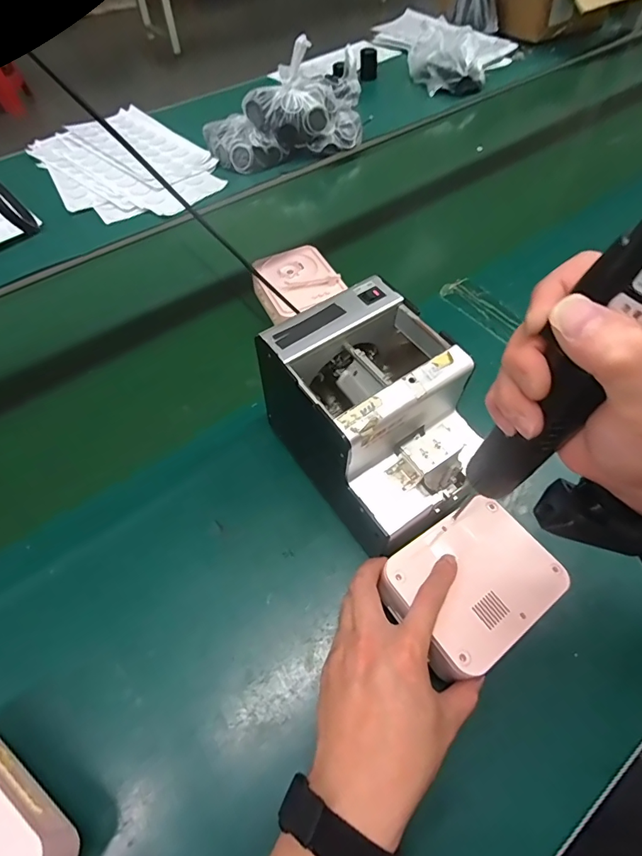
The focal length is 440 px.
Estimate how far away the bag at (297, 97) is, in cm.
78.7
